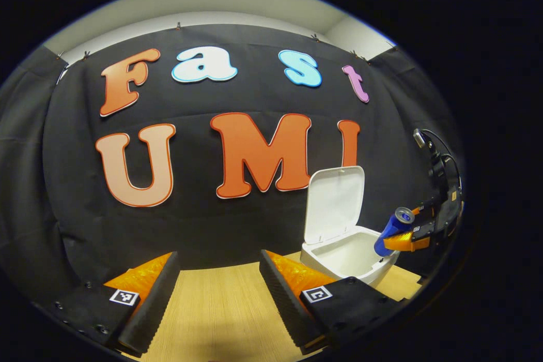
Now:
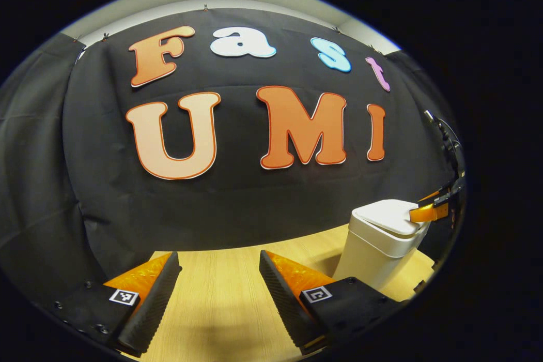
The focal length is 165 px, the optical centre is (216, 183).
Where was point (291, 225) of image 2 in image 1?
hidden
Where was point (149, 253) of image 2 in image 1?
hidden
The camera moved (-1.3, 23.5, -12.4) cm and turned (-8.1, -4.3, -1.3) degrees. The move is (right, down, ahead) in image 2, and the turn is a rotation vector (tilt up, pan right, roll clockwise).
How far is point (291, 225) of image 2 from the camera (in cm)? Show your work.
Same point in image 1: hidden, so can't triangulate
Estimated depth ~ 57.7 cm
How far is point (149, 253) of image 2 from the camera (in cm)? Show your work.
Same point in image 1: hidden, so can't triangulate
Estimated depth ~ 59.9 cm
